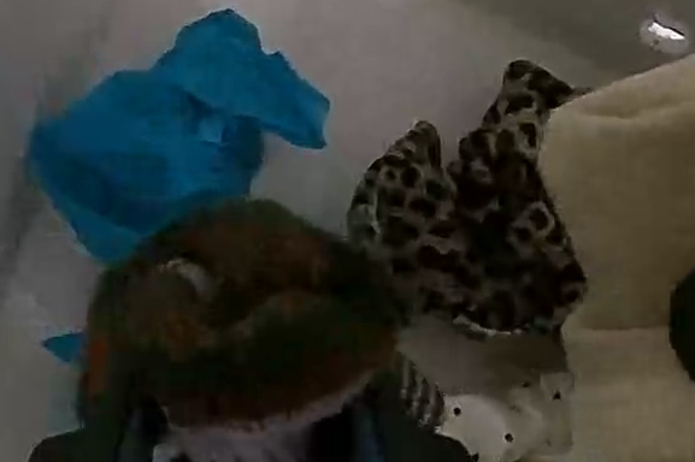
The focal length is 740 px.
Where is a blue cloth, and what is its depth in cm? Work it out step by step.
Pixel: (160, 143)
Opposite edges: (59, 211), (289, 63)
Size in the image = √((289 - 59)² + (211 - 63)²) = 274 px
Real size ≈ 7.5 cm
Depth = focal length × real size / size in the image = 740 × 7.5 / 274 = 20.3 cm
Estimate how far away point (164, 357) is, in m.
0.100
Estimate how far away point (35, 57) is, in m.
0.181
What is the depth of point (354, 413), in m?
0.103
